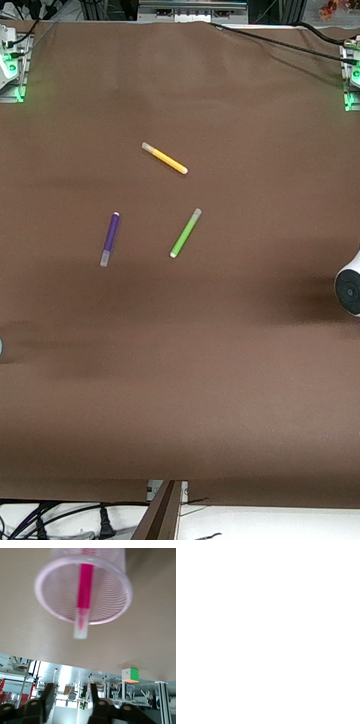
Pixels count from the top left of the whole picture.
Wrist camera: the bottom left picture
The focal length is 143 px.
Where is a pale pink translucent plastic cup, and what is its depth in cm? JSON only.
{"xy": [109, 603], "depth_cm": 17.2}
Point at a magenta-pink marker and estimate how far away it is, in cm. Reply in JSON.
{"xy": [83, 599], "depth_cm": 15.2}
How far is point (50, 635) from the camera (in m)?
0.446
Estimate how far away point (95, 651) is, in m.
0.552
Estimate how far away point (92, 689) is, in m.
0.145
